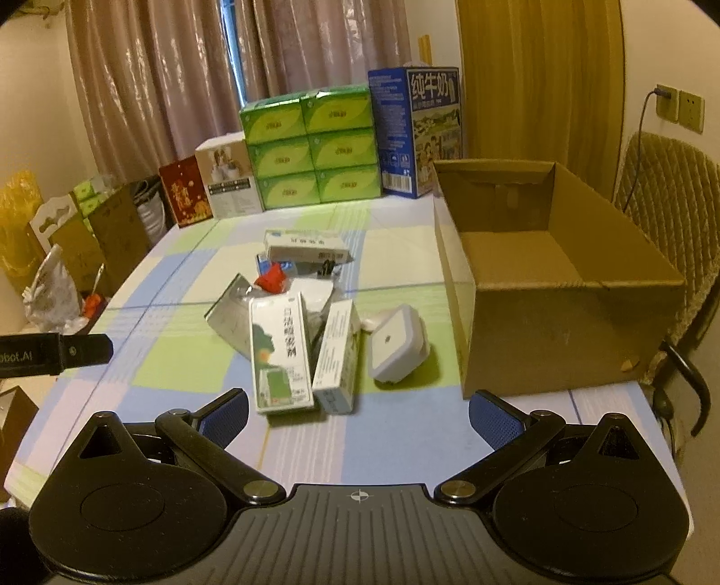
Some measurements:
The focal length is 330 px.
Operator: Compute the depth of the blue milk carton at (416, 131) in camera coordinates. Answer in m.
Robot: 0.584 m
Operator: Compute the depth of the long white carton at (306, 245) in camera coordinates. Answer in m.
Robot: 0.478 m
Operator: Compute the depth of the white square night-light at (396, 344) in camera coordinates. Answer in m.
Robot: 0.308 m
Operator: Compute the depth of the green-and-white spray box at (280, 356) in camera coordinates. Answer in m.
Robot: 0.319 m
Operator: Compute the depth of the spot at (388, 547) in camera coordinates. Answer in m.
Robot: 0.043 m
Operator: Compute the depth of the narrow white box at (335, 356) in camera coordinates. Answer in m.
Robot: 0.325 m
